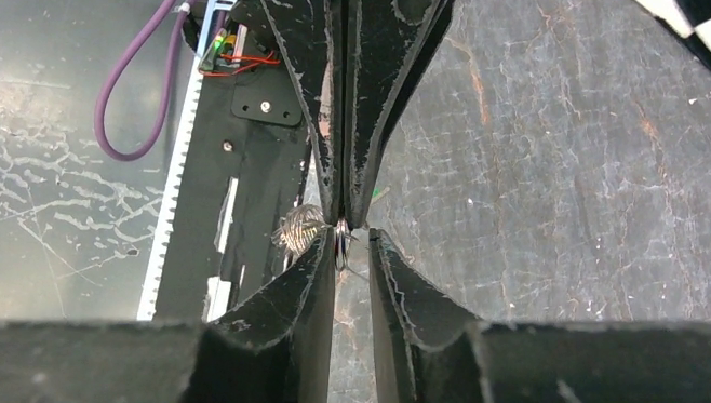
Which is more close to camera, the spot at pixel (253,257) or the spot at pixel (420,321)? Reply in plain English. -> Comparing the spot at pixel (253,257) and the spot at pixel (420,321), the smaller distance from the camera belongs to the spot at pixel (420,321).
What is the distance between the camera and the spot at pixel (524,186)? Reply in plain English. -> The spot at pixel (524,186) sits 18.0in from the camera.
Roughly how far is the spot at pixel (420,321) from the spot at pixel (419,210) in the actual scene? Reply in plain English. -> The actual distance between the spot at pixel (420,321) and the spot at pixel (419,210) is close to 14.9in.
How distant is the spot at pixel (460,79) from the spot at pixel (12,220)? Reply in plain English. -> The distance of the spot at pixel (12,220) from the spot at pixel (460,79) is about 17.9in.
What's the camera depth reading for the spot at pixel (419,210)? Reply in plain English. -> The z-distance from the camera to the spot at pixel (419,210) is 17.8in.
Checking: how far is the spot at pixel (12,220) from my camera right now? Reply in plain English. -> The spot at pixel (12,220) is at a depth of 17.2in.
